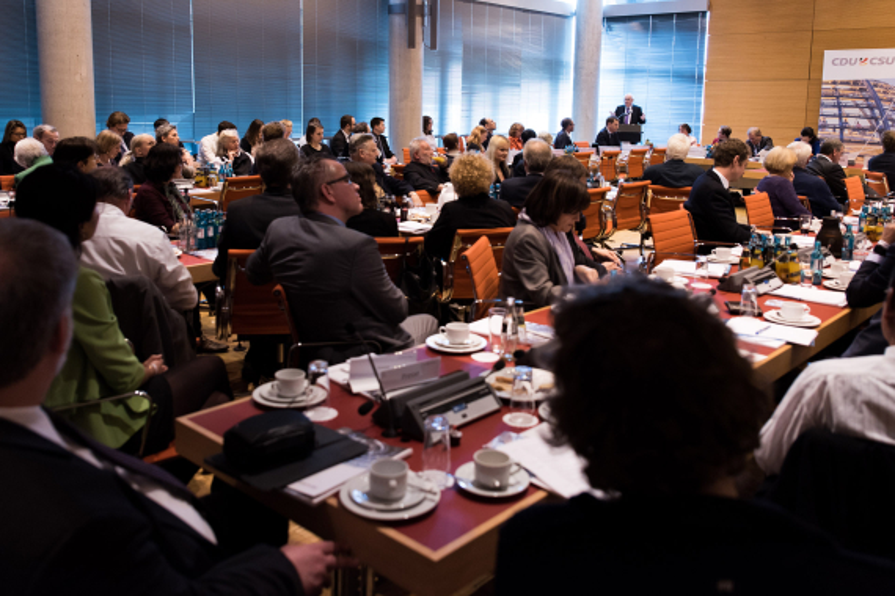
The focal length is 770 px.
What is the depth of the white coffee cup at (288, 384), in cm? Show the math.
Opposite edges: (275, 382), (306, 382)
Real span ≈ 8.8 cm
Span in pixels = 306 - 275 = 31 px
Depth = focal length × real span / span in pixels = 770 × 8.8 / 31 = 218.6 cm
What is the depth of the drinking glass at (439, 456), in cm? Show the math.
Opposite edges: (436, 415), (441, 489)
Real span ≈ 17.3 cm
Span in pixels = √((441 - 436)² + (489 - 415)²) = 74 px
Depth = focal length × real span / span in pixels = 770 × 17.3 / 74 = 180.0 cm
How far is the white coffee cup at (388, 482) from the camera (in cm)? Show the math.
Opposite edges: (388, 458), (388, 501)
Real span ≈ 9.0 cm
Span in pixels = 501 - 458 = 43 px
Depth = focal length × real span / span in pixels = 770 × 9.0 / 43 = 161.2 cm
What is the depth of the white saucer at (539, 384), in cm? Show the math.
Opposite edges: (486, 381), (554, 382)
Real span ≈ 20.8 cm
Span in pixels = √((554 - 486)² + (382 - 381)²) = 68 px
Depth = focal length × real span / span in pixels = 770 × 20.8 / 68 = 235.5 cm
